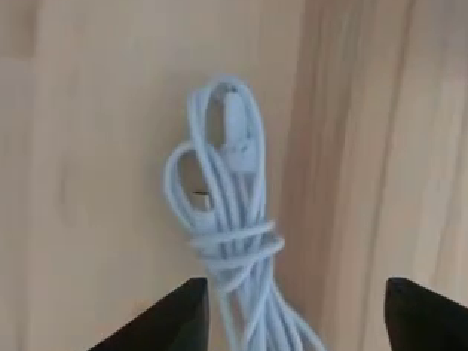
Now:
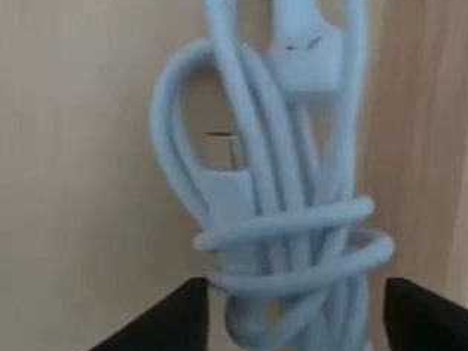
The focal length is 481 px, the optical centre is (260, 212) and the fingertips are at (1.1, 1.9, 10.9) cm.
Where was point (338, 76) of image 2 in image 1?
[254, 165]
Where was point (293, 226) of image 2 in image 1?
[236, 237]
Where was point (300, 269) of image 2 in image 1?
[240, 255]
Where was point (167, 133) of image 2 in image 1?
[173, 191]
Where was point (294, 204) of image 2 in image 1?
[236, 225]
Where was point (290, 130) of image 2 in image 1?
[233, 189]
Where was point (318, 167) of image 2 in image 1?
[247, 205]
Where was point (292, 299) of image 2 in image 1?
[237, 269]
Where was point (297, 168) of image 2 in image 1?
[237, 208]
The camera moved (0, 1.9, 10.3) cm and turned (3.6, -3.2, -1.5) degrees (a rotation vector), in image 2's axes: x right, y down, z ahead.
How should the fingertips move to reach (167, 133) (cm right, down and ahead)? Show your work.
Match in image 1: (173, 191)
Lens distortion: small
With the camera's turn undone = (173, 191) rotated by (-3.6, 3.2, 1.5) degrees = (201, 219)
Disparity in y = 219 - 133 = 86 px
Pixels from centre = 219 - 212 = 7 px
Depth = (focal length · move down - pixels from centre · move ahead) / disparity = (481 · 1.9 - 7 · 10.3) / 86 = (913.9 - 72.1) / 86 = 841.8 / 86 = 9.8 cm
Right of the camera = (x - centre x) · depth / focal length = (167 - 260) · 9.8 / 481 = -1.9 cm
Down from the camera = (y - centre y) · depth / focal length = (133 - 212) · 9.8 / 481 = -1.6 cm
From the fingertips = (right, down, depth) - fingertips = (-1.9, -1.6, 9.8) - (1.1, 1.9, 10.9) = (-3.0, -3.5, -1.1) cm
If I closed now, would that point be between the fingertips? no
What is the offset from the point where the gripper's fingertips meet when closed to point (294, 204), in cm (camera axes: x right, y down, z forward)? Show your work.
Match in image 1: (236, 225)
Lens distortion: small
With the camera's turn undone = (236, 225) rotated by (-3.6, 3.2, 1.5) degrees = (262, 255)
Disparity in y = 255 - 204 = 51 px
Pixels from centre = 255 - 212 = 43 px
Depth = (focal length · move down - pixels from centre · move ahead) / disparity = (481 · 1.9 - 43 · 10.3) / 51 = (913.9 - 442.9) / 51 = 471 / 51 = 9.2 cm
Right of the camera = (x - centre x) · depth / focal length = (294 - 260) · 9.2 / 481 = 0.7 cm
Down from the camera = (y - centre y) · depth / focal length = (204 - 212) · 9.2 / 481 = -0.2 cm
From the fingertips = (right, down, depth) - fingertips = (0.7, -0.2, 9.2) - (1.1, 1.9, 10.9) = (-0.4, -2.1, -1.7) cm
If I closed now, would that point be between the fingertips? no
